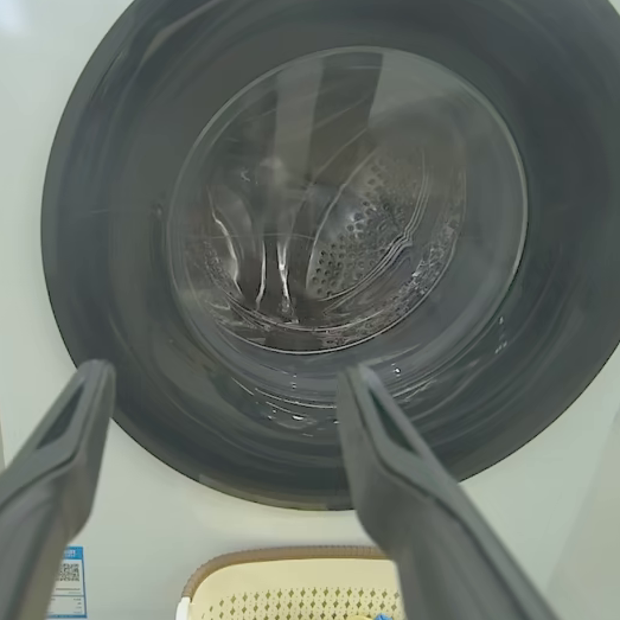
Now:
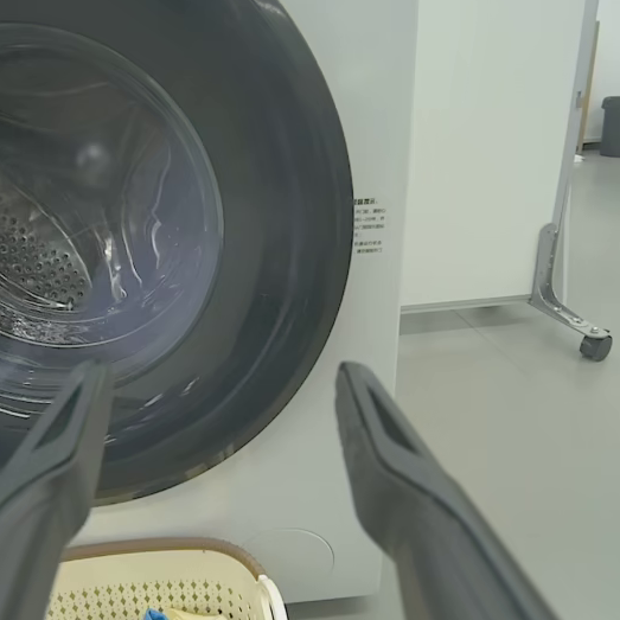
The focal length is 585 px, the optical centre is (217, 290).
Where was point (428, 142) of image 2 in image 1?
hidden
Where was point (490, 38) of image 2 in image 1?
hidden
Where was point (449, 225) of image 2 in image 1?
hidden
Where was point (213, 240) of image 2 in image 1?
[497, 270]
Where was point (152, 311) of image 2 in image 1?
[409, 329]
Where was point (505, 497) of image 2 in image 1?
[617, 535]
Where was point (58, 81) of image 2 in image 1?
[397, 106]
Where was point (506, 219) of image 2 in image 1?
hidden
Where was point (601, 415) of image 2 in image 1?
out of view
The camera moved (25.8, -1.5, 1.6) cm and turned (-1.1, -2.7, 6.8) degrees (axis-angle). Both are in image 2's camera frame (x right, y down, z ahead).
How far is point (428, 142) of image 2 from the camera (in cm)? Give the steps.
Match in image 1: hidden, so can't triangulate
Depth ≈ 108.3 cm
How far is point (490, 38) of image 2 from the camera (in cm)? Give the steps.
Match in image 1: hidden, so can't triangulate
Depth ≈ 102.9 cm
